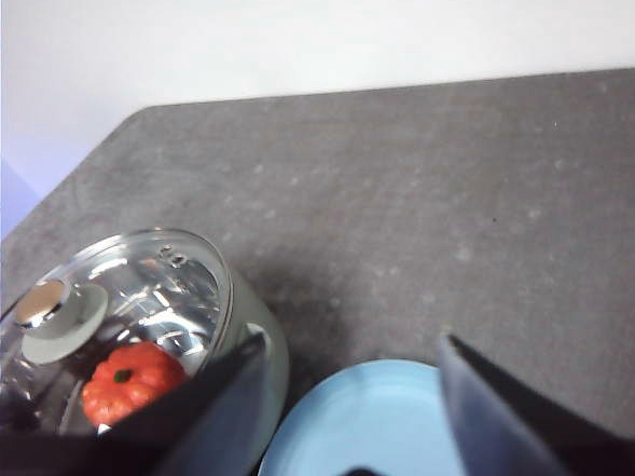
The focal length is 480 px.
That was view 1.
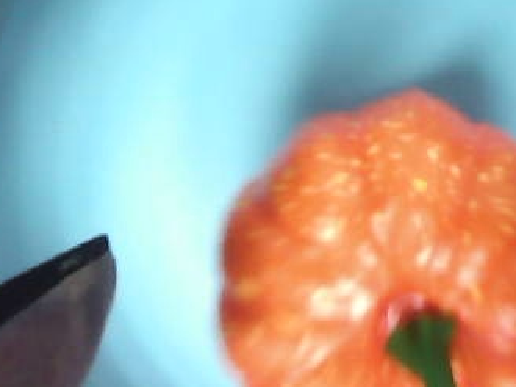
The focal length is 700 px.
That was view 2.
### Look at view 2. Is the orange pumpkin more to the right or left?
right

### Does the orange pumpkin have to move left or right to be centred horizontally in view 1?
right

